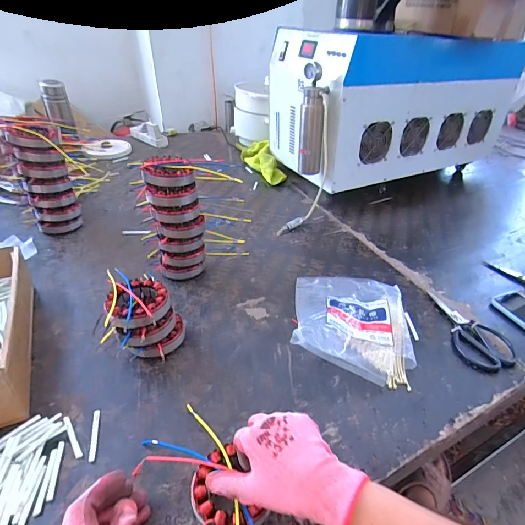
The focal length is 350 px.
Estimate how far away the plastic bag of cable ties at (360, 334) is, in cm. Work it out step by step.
Edge pixels: (289, 341), (411, 341)
Actual span ≈ 21.2 cm
Span in the image = 411 - 289 = 122 px
Depth = focal length × actual span / span in the image = 350 × 21.2 / 122 = 60.8 cm
